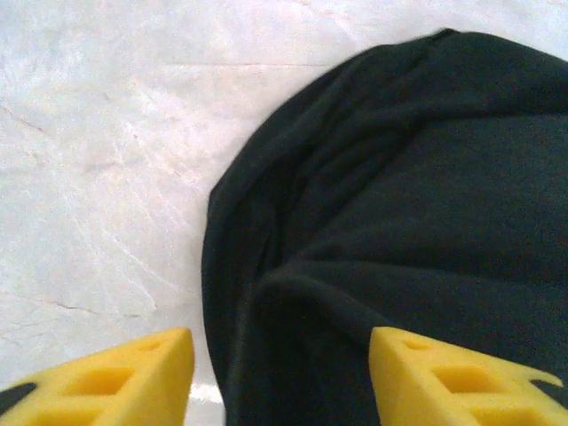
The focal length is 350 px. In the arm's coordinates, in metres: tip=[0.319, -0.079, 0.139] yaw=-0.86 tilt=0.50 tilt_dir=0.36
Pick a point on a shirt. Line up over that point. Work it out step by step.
Shirt: at (390, 231)
Spot straight below the gripper: (257, 301)
Error right in the image ≈ 0.061 m
Error up in the image ≈ 0.028 m
Image right, in the arm's axes = (cos(yaw), sin(yaw)) = (cos(-0.86), sin(-0.86)) = (0.652, -0.758)
Image up, in the arm's axes = (-sin(yaw), cos(yaw)) = (0.758, 0.652)
Move = error right × image right + error up × image up = 0.061 × (0.652, -0.758) + 0.028 × (0.758, 0.652) = (0.061, -0.028) m
Goal = tip + move = (0.319, -0.079) + (0.061, -0.028) = (0.380, -0.107) m
Length of the move = √(0.061² + (-0.028)²) = 0.067 m
Lined up before the move (within 0.02 m)? 0.067 ≥ 0.02, so no
